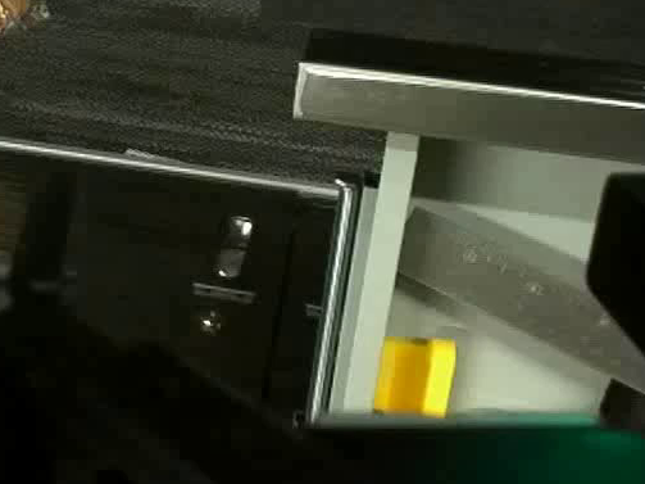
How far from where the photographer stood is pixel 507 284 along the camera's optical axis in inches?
14.78

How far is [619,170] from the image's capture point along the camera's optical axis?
1.159ft

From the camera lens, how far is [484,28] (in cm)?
121.6

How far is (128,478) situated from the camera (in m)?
0.089

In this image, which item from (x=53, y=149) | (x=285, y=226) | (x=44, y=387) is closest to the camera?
(x=44, y=387)

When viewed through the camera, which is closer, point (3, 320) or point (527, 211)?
point (3, 320)

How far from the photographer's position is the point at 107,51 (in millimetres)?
1231

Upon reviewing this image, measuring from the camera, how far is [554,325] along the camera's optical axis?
0.379m

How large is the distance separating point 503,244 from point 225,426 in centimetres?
29.7

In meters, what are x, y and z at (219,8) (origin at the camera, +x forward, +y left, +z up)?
(1.209, 0.134, 0.306)

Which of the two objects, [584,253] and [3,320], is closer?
[3,320]

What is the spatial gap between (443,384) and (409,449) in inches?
11.45

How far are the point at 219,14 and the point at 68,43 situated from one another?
0.212 m

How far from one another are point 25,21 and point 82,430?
4.051 ft

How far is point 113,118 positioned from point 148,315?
0.624 m

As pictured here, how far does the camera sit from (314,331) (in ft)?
2.371

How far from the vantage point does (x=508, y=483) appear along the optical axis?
0.093 m

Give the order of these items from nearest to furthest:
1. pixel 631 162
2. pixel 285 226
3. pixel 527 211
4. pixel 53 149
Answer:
pixel 631 162 < pixel 527 211 < pixel 285 226 < pixel 53 149

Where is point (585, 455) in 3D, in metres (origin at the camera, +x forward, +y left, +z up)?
(0.099, -0.025, -0.020)

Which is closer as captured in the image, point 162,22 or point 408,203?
point 408,203

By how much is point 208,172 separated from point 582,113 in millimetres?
859

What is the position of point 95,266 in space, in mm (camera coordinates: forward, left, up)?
(777, 191, -21)

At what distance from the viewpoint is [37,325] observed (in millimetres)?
108
